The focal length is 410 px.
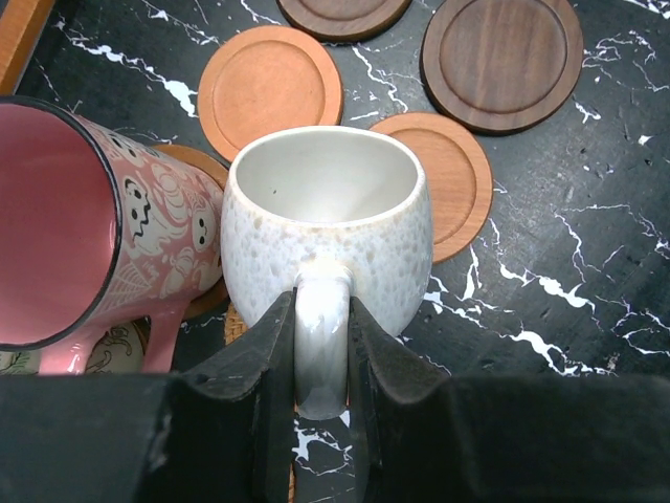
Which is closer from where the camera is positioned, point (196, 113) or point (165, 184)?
point (165, 184)

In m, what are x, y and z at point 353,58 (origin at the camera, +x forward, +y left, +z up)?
(0.248, -0.016, 0.119)

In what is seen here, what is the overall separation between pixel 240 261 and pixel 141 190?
4.3cm

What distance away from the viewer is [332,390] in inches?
4.73

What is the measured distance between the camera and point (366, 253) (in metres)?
0.14

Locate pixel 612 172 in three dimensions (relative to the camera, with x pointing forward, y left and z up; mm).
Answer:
(232, -163, 47)

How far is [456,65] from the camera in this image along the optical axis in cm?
23.5

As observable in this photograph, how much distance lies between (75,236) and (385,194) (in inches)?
6.34

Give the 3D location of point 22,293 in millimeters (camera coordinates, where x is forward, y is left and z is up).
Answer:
(167, 125, -16)

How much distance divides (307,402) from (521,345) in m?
0.17

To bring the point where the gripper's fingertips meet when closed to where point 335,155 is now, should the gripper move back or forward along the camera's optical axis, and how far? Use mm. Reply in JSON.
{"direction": "forward", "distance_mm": 47}

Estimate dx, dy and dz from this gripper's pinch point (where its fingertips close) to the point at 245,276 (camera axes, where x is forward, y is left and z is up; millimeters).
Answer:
(4, 29, 11)

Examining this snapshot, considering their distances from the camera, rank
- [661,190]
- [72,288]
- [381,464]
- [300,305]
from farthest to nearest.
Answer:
[661,190], [72,288], [300,305], [381,464]

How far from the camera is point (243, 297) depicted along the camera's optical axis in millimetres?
159

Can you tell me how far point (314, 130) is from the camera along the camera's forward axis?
18.9 cm

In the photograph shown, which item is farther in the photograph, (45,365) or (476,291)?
(476,291)

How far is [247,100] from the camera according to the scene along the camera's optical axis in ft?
0.82

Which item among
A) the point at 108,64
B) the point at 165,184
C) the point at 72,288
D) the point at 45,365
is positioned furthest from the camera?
the point at 108,64

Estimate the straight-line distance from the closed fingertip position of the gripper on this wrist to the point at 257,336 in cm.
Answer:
5.2

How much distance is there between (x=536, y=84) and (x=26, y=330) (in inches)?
10.72

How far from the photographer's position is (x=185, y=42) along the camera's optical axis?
26.0 cm

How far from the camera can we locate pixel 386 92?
0.807 feet

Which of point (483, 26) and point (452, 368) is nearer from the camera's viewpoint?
point (452, 368)

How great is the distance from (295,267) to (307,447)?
0.17 m

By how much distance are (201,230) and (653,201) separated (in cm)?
24.8

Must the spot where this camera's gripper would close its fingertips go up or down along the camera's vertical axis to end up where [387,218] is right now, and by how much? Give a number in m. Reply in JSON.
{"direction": "up", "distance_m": 0.031}

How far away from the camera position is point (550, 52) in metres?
0.23
